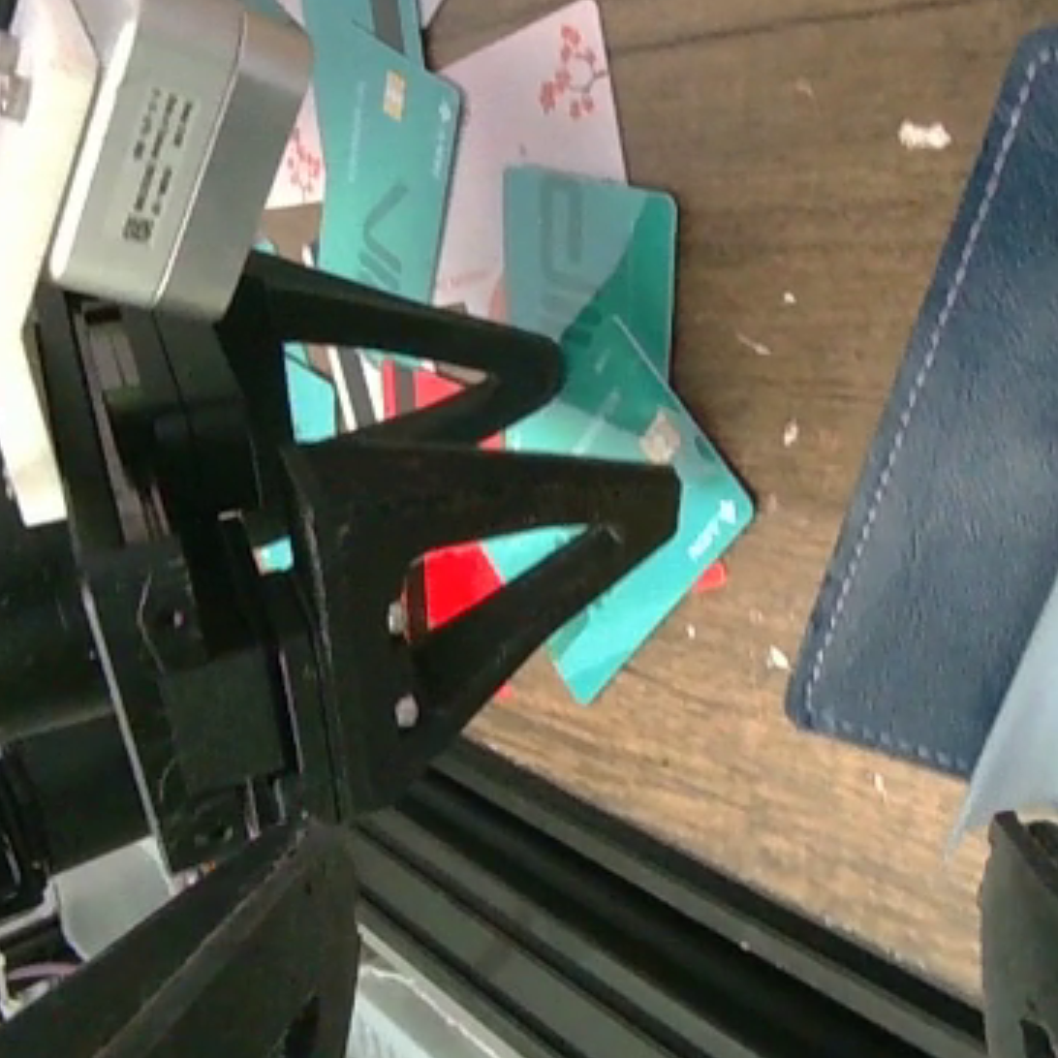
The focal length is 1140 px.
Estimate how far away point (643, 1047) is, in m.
0.293
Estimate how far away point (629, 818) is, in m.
0.281
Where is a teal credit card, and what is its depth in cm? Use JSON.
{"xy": [588, 245], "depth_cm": 24.2}
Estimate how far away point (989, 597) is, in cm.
16.3
